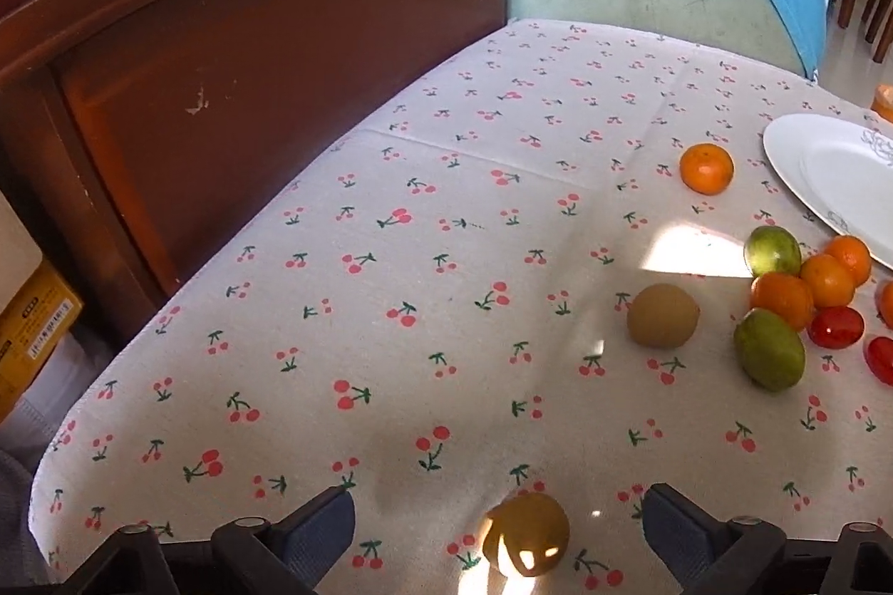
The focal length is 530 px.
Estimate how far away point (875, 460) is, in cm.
18.8
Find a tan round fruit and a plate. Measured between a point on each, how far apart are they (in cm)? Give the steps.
Tan round fruit: pixel (664, 314), depth ≈ 21.0 cm
Plate: pixel (858, 179), depth ≈ 30.9 cm
Offset across the image ≈ 22.6 cm
Depth offset = 30.9 - 21.0 = 9.9 cm
Straight-line distance = √(offset across the image² + depth offset²) = √(22.6² + 9.9²) = 24.7 cm
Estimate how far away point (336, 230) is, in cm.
26.4
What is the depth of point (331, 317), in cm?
23.1
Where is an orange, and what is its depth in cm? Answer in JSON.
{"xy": [704, 167], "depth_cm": 27.7}
